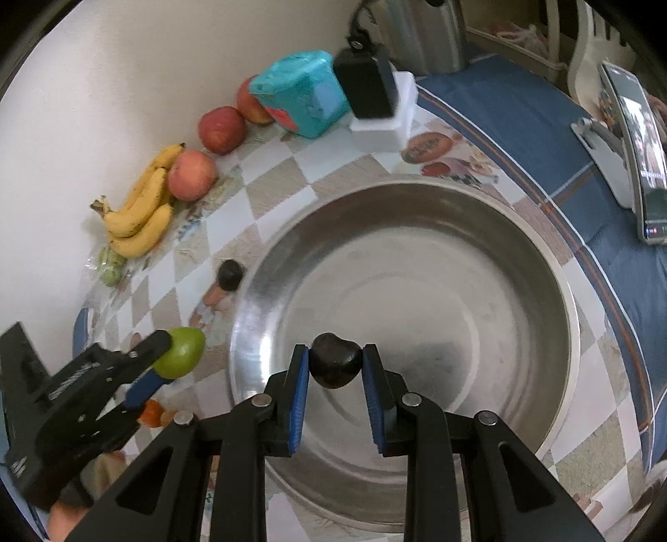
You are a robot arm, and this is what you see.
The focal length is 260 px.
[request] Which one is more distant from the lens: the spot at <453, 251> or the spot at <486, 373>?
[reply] The spot at <453, 251>
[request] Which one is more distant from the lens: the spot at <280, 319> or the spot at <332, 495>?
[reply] The spot at <280, 319>
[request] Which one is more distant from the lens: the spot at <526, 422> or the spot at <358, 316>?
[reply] The spot at <358, 316>
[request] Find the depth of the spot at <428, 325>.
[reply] About 6.3 inches
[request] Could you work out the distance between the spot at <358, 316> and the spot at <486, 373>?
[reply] About 3.9 inches
